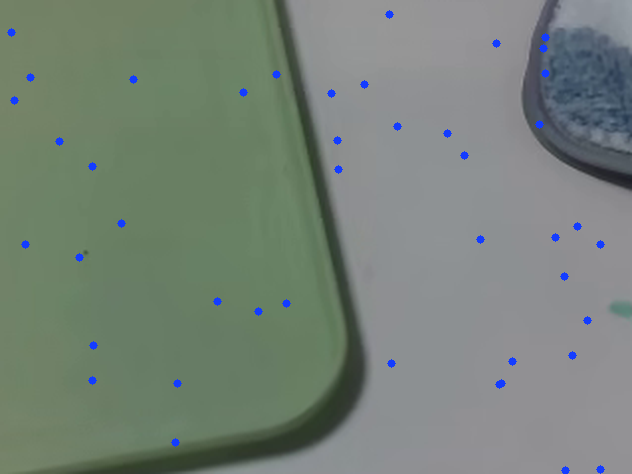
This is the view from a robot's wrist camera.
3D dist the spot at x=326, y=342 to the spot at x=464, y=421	5.2 centimeters
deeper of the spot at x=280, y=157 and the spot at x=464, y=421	the spot at x=280, y=157
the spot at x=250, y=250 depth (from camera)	42.5 centimeters
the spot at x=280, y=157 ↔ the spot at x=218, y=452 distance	11.9 centimeters
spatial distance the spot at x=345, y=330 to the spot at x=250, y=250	5.0 centimeters
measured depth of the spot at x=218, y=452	38.3 centimeters
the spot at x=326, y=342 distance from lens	40.3 centimeters
